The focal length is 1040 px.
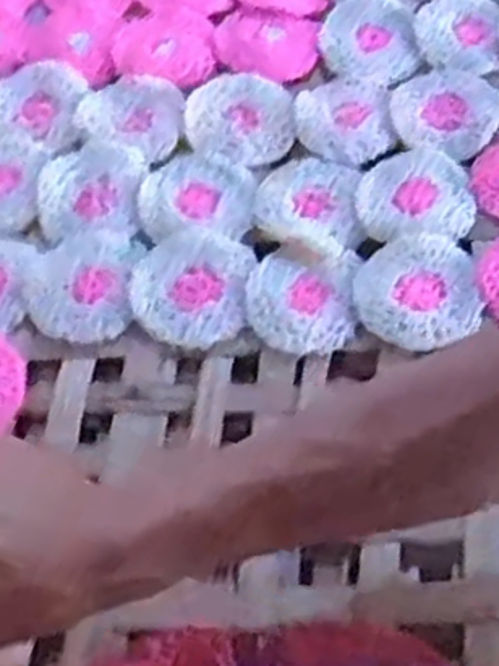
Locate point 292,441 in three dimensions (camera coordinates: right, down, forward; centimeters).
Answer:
(1.9, 4.8, 46.6)

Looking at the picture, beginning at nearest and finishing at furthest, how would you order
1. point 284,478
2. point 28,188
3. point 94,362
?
point 284,478, point 94,362, point 28,188

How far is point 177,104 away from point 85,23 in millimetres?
114

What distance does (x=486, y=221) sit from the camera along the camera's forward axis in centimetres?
64.4

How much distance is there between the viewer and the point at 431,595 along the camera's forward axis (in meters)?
0.525

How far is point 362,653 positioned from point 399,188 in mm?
300

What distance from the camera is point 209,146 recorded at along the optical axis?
70.1cm

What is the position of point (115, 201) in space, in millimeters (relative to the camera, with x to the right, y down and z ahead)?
(-86, -86, 684)

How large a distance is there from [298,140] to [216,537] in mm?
324

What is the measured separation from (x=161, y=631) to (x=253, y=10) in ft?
1.473

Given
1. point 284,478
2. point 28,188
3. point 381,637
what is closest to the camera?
point 284,478

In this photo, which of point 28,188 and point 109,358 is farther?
point 28,188

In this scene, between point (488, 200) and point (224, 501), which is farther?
point (488, 200)

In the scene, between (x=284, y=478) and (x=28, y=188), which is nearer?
(x=284, y=478)

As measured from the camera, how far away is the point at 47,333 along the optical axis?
2.093 ft

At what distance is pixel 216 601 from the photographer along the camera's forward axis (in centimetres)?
54.4

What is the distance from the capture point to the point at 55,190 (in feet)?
2.270

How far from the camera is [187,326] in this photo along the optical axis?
24.85 inches

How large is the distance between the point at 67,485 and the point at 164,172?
0.269m

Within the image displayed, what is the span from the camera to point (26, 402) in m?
0.620

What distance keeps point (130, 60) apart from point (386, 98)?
18.2 centimetres

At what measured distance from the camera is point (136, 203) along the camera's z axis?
26.89 inches

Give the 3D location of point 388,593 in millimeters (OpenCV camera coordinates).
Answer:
(70, 131, 527)
